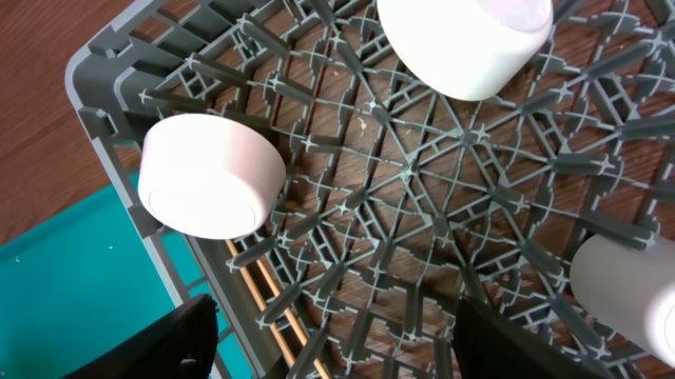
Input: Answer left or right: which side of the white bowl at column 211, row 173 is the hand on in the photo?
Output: right
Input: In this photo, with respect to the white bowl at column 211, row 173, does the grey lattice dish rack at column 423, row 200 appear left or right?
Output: right
